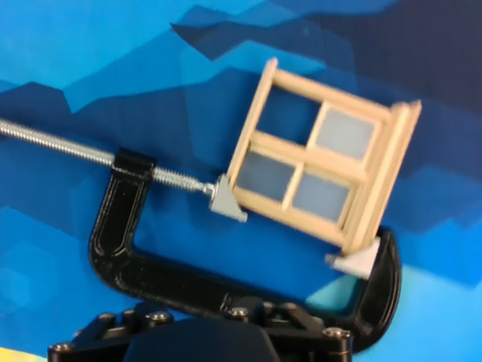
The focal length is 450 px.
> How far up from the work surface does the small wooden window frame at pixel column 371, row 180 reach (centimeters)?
2.9 cm
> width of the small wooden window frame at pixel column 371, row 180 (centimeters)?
14.9 cm
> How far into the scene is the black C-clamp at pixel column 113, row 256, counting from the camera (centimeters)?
43.6 cm
